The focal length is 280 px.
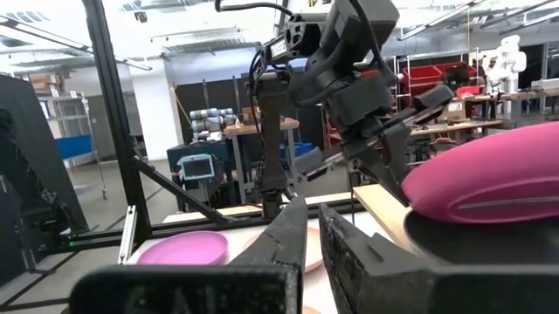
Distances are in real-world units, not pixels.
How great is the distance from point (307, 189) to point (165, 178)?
2827 millimetres

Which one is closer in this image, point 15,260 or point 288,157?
point 15,260

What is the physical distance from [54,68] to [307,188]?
405.4 centimetres

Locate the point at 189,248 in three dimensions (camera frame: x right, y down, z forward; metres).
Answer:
(-0.215, 0.212, 0.655)

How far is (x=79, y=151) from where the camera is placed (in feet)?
11.541

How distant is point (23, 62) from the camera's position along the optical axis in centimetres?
396.6

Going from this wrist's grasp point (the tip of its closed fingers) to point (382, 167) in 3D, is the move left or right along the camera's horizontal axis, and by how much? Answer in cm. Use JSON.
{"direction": "right", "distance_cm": 9.9}

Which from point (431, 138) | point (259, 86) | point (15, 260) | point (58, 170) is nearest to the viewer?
point (259, 86)

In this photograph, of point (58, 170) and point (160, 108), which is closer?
point (58, 170)

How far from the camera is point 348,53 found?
0.305 metres

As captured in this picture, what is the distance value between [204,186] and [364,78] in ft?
8.556

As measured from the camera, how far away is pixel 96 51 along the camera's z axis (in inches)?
24.98

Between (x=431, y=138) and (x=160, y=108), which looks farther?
(x=160, y=108)

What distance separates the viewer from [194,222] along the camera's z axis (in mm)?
785

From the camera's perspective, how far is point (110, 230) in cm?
78.5

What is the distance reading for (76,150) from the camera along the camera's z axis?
348.1cm

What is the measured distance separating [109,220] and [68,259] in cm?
59.5

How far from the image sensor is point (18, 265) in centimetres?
215.9

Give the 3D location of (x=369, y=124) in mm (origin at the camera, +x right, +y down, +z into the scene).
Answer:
(97, -37, 307)

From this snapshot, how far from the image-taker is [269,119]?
641 millimetres

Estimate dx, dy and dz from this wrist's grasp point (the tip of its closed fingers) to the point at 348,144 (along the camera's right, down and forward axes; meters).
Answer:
(0.066, -0.034, 0.206)

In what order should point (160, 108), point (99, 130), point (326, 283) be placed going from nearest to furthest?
point (326, 283)
point (99, 130)
point (160, 108)

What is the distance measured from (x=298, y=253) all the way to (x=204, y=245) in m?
0.644

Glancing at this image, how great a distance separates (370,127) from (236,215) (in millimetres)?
591

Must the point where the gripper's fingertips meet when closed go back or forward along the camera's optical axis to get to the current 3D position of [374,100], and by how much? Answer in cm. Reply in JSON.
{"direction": "forward", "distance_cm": 18.8}

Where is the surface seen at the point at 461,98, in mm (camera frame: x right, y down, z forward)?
(2246, -742, 3458)

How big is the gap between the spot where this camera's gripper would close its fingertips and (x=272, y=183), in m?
0.624
